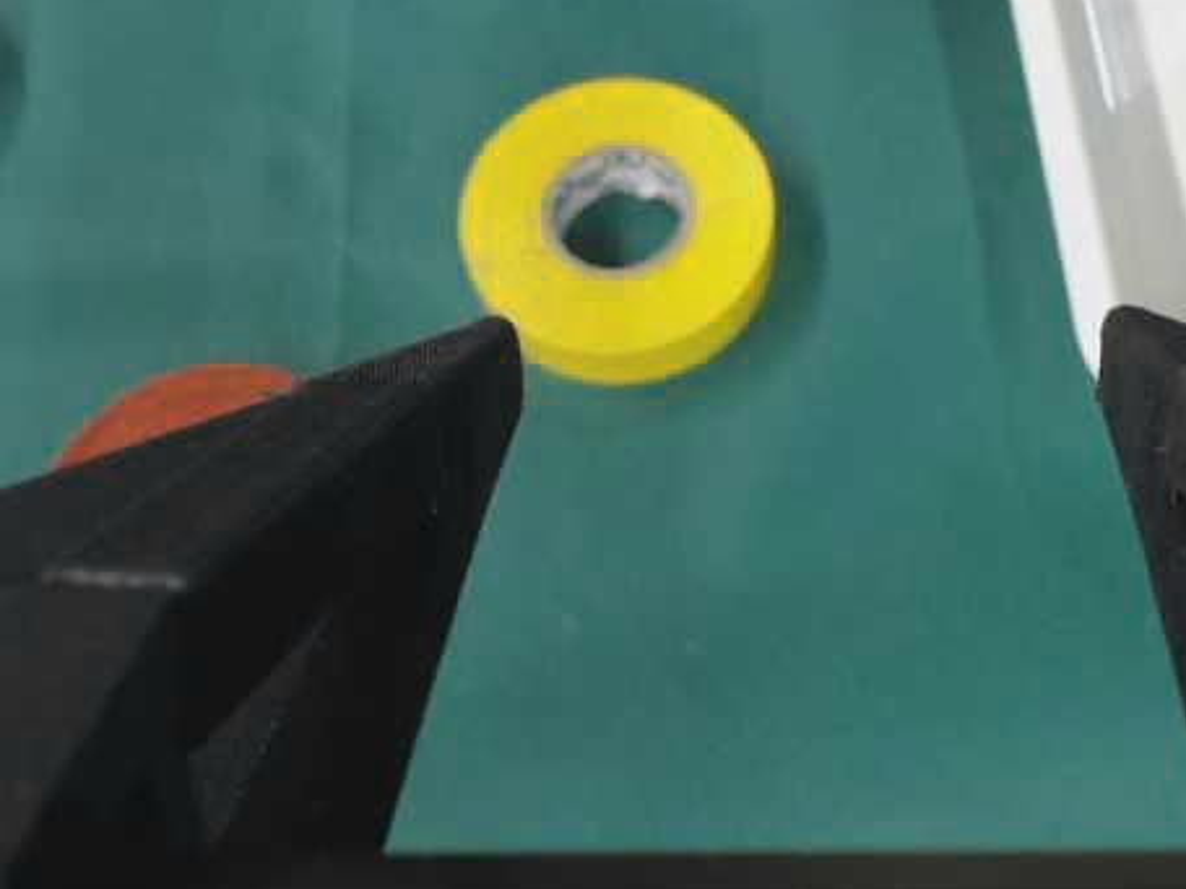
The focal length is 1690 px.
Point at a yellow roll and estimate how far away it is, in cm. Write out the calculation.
Location: (615, 136)
Edge pixels: (459, 231), (773, 231)
Apparent span = 773 - 459 = 314 px
Physical span: about 7.3 cm
Distance = focal length * physical span / apparent span = 1690 * 7.3 / 314 = 39.3 cm
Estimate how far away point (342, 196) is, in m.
0.411
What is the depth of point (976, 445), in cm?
38.5
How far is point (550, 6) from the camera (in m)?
0.437
